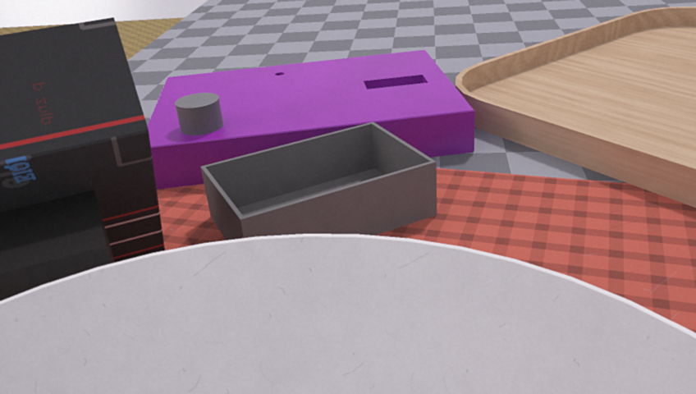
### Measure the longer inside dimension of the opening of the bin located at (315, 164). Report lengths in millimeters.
75

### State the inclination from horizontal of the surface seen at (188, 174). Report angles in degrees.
90

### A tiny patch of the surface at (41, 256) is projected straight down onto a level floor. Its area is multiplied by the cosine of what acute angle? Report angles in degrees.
0

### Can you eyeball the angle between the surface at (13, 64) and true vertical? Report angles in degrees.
51

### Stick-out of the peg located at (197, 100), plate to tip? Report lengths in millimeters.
13

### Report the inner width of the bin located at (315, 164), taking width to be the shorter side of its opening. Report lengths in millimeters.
47

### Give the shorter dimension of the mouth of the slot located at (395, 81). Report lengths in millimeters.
14

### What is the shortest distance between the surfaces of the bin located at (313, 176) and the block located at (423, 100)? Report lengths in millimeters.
6

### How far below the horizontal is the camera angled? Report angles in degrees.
28

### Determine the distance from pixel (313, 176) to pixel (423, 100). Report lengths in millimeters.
70

